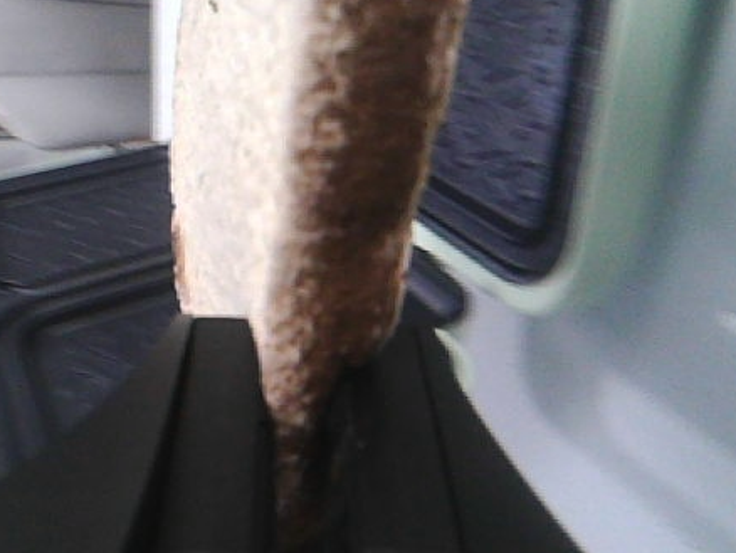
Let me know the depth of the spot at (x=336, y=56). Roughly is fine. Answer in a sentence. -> From the viewpoint of this photo, the spot at (x=336, y=56) is 3 inches away.
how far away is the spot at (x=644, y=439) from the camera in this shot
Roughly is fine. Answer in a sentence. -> The z-distance from the camera to the spot at (x=644, y=439) is 13 inches.
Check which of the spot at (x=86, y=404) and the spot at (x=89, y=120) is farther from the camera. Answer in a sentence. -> Of the spot at (x=86, y=404) and the spot at (x=89, y=120), the one farther from the camera is the spot at (x=89, y=120).
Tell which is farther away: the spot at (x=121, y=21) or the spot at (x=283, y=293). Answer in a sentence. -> Between the spot at (x=283, y=293) and the spot at (x=121, y=21), the one that lies farther from the camera is the spot at (x=121, y=21).
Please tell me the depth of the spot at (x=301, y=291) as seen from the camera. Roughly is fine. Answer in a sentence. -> The image puts the spot at (x=301, y=291) at a depth of 4 inches.
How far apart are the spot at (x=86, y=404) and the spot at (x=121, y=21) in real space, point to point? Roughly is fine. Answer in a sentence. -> The real-world distance between the spot at (x=86, y=404) and the spot at (x=121, y=21) is approximately 50 inches.
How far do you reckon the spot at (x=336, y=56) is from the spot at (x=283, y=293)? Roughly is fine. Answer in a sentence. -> The spot at (x=283, y=293) lies at a distance from the spot at (x=336, y=56) of about 1 inch.
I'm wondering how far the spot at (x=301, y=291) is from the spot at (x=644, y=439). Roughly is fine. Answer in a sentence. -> The Euclidean distance from the spot at (x=644, y=439) to the spot at (x=301, y=291) measures 10 inches.
